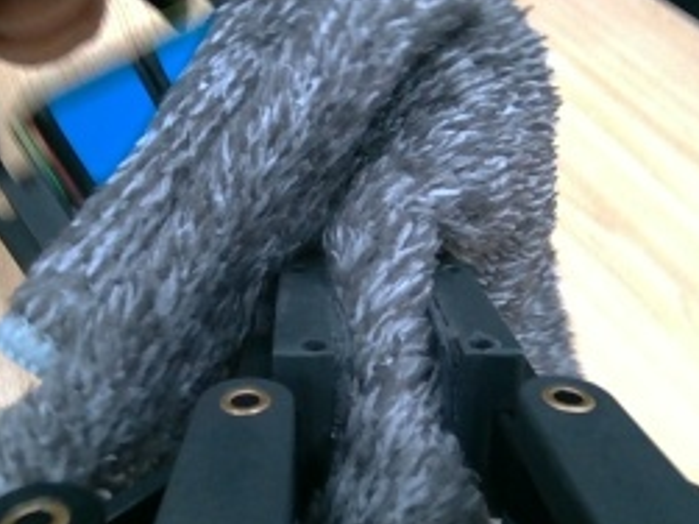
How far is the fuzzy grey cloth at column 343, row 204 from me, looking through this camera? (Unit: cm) 9.3 cm
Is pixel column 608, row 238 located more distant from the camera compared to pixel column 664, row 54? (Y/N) N
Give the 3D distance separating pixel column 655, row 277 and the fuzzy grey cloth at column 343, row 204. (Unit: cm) 24.3 cm
